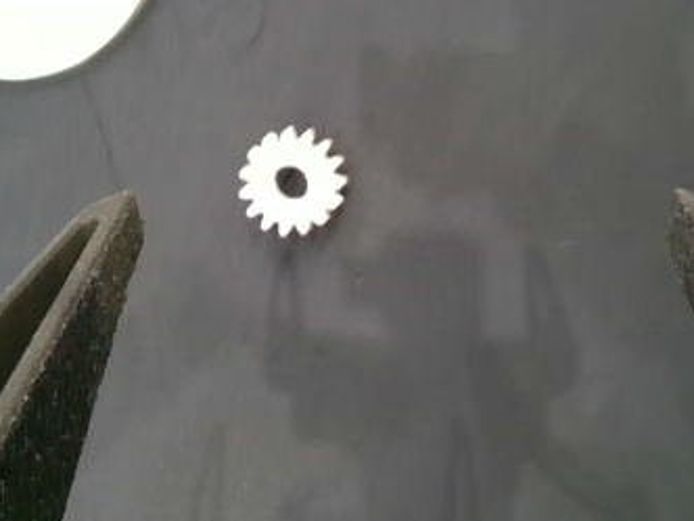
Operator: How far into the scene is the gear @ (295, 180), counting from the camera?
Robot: 28.3 cm
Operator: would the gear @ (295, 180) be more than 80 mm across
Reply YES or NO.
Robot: NO
